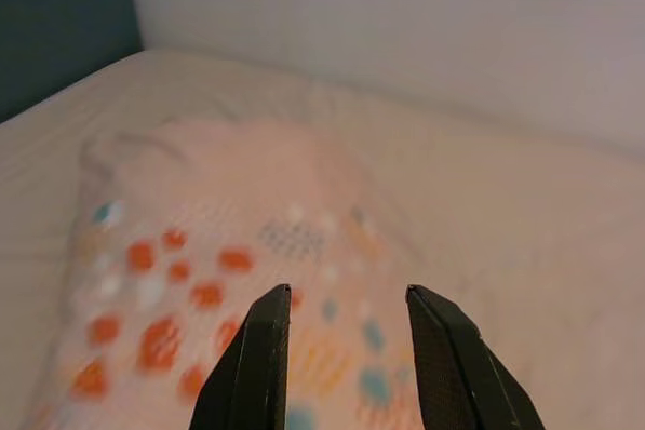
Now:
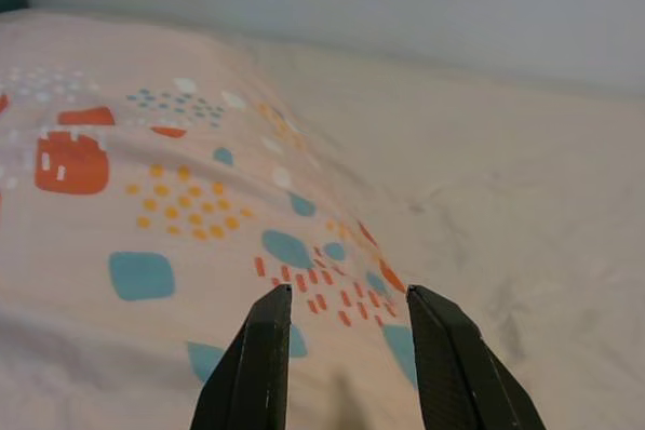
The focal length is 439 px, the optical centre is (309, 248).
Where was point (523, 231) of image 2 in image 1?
[551, 318]
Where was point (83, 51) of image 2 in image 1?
[224, 174]
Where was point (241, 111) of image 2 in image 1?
[337, 236]
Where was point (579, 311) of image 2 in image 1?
[584, 400]
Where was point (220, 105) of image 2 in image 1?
[323, 232]
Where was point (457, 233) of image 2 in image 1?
[494, 315]
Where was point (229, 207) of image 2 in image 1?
[333, 341]
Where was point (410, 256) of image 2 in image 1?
hidden
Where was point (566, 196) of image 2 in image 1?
[597, 283]
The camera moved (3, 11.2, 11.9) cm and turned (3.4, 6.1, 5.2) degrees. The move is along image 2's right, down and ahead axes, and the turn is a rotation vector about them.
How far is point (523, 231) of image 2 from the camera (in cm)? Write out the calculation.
Match in image 1: (551, 318)
Lens distortion: small
Without the rotation = (551, 318) rotated by (-3.4, -6.1, -5.2) degrees = (501, 321)
Parallax in y = 321 - 231 = 90 px
Pixels from centre = 321 - 248 = 73 px
Depth = (focal length * move down - pixels from centre * move ahead) / parallax = (439 * 11.2 - 73 * 11.9) / 90 = (4916.8 - 868.7) / 90 = 4048.1 / 90 = 45.0 cm
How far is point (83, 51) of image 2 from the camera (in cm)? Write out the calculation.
Match in image 1: (224, 174)
Lens distortion: small
Without the rotation = (224, 174) rotated by (-3.4, -6.1, -5.2) degrees = (170, 209)
Parallax in y = 209 - 51 = 158 px
Pixels from centre = 209 - 248 = -39 px
Depth = (focal length * move down - pixels from centre * move ahead) / parallax = (439 * 11.2 - (-39) * 11.9) / 158 = (4916.8 - (-464.1)) / 158 = 5380.9 / 158 = 34.1 cm
